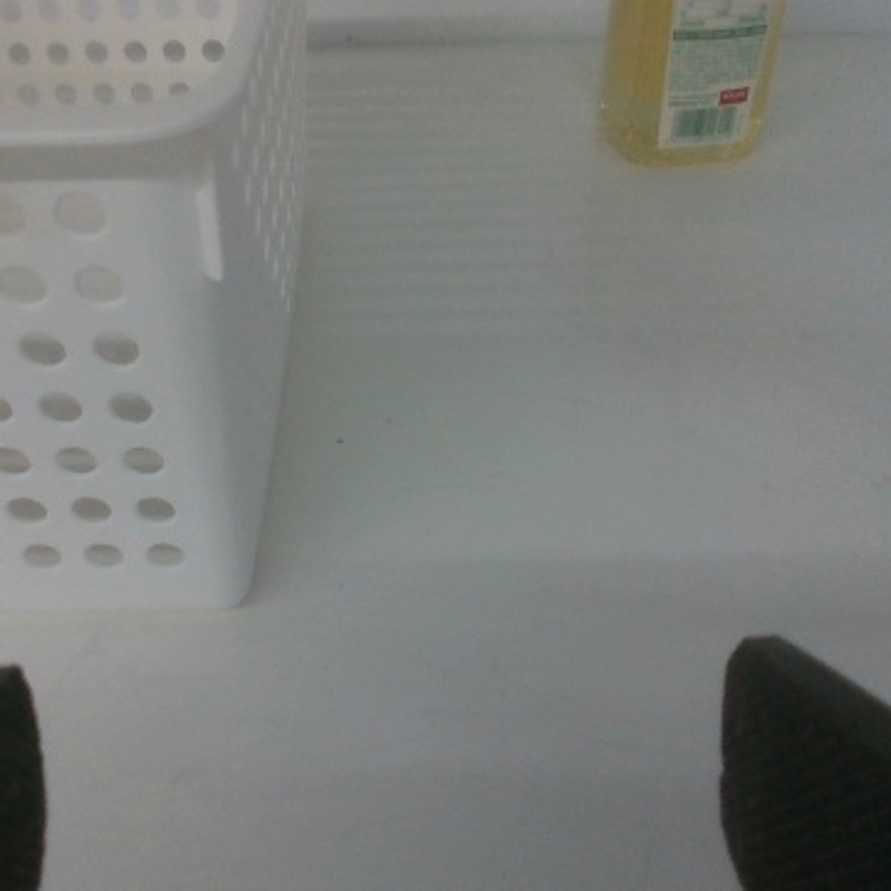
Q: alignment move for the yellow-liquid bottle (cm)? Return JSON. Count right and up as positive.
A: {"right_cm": 12.8, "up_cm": 5.3}
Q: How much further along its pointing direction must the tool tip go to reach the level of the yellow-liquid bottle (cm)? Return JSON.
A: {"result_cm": 36.9}
